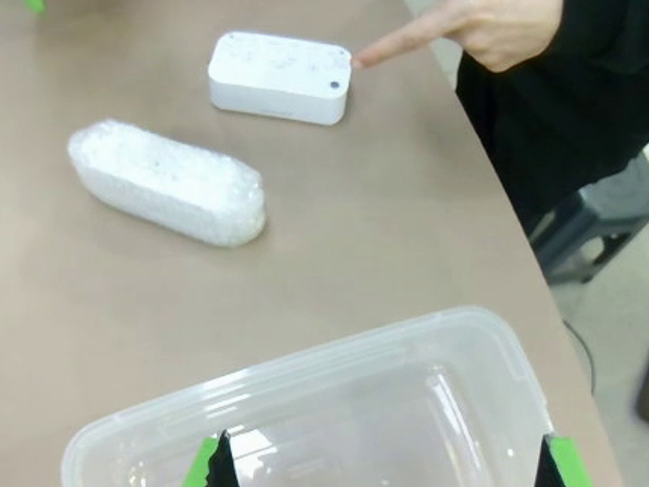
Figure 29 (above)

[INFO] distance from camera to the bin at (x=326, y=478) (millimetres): 418
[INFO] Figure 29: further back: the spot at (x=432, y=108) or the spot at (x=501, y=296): spot at (x=432, y=108)
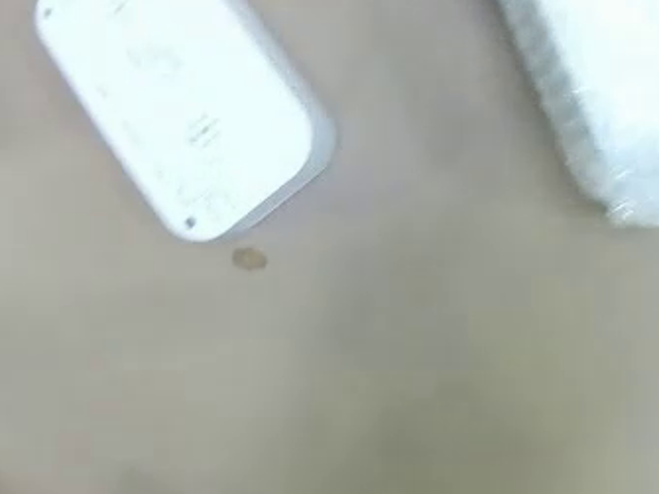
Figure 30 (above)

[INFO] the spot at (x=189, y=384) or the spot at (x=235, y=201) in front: spot at (x=235, y=201)
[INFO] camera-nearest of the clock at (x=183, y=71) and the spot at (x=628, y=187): spot at (x=628, y=187)
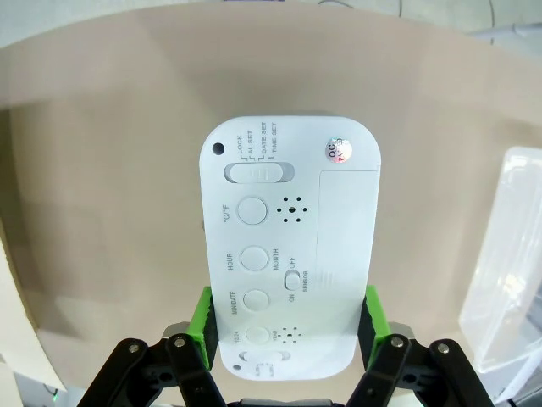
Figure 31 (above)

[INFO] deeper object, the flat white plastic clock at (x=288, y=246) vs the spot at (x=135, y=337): spot at (x=135, y=337)
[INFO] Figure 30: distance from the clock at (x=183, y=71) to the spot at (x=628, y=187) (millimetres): 170
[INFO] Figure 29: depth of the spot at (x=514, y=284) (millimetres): 497
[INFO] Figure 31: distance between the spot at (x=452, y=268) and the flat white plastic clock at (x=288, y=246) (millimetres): 372
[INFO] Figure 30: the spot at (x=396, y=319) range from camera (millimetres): 317
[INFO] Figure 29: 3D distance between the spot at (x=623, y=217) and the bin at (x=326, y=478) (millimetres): 1023
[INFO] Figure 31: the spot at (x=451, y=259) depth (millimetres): 372
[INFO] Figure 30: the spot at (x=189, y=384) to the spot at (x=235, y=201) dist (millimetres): 113
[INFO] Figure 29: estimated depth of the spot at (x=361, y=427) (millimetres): 438
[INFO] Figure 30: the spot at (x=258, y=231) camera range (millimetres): 324
